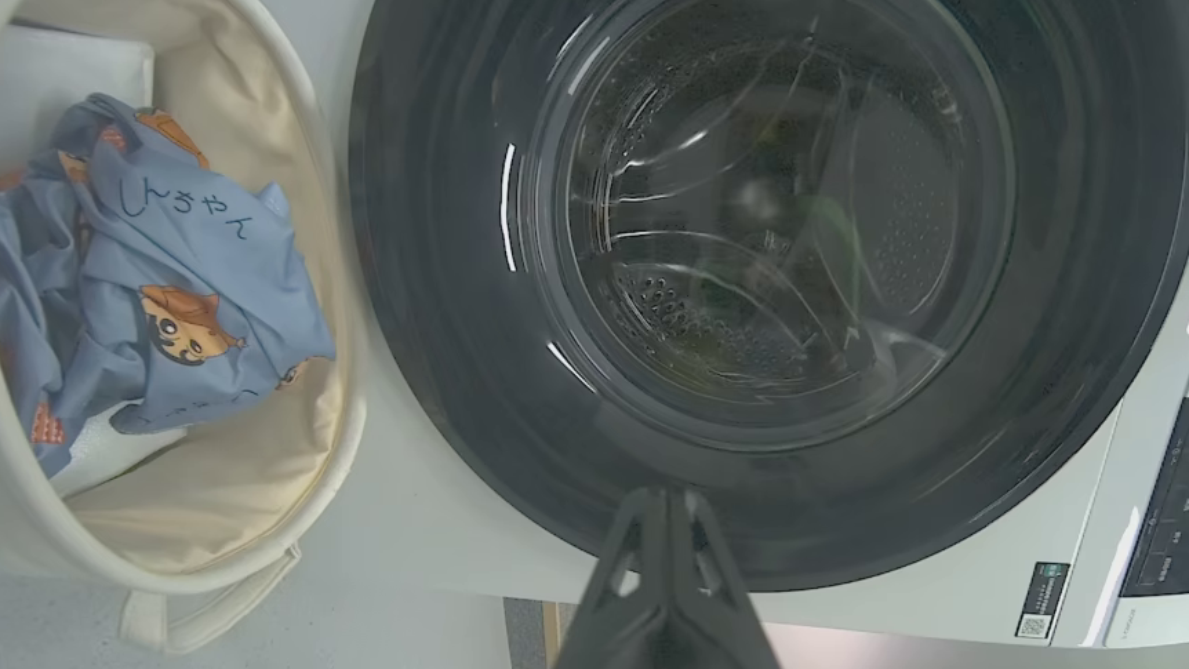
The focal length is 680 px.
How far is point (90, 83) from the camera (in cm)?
34.1
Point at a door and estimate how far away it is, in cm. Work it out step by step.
Location: (1104, 228)
Edges: (364, 272), (1181, 272)
Size in pixels = 1181 − 364 = 817 px
Physical size ≈ 49.2 cm
Distance = focal length × physical size ÷ size in pixels = 680 × 49.2 ÷ 817 = 40.9 cm
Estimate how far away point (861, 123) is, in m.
0.423
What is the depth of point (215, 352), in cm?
34.5
